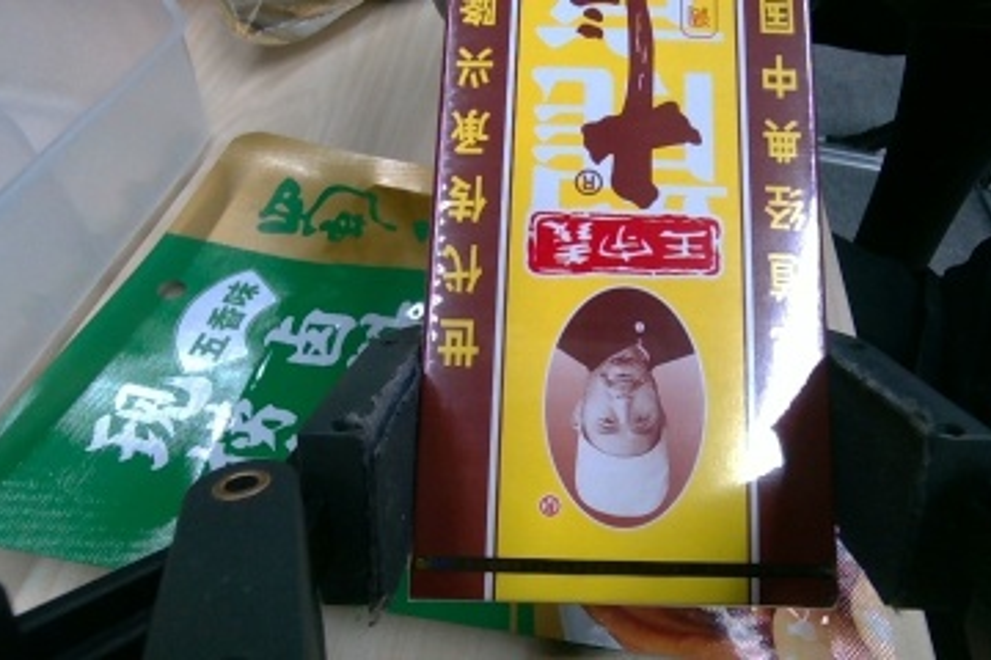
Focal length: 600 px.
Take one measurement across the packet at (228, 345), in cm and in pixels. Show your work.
Physical size ≈ 16.2 cm
Endpoints: (51, 554), (387, 161)
Size in the image = √((387 - 51)² + (554 - 161)²) = 517 px
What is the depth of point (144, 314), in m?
0.178
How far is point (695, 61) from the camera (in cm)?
9.1
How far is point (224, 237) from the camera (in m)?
0.201
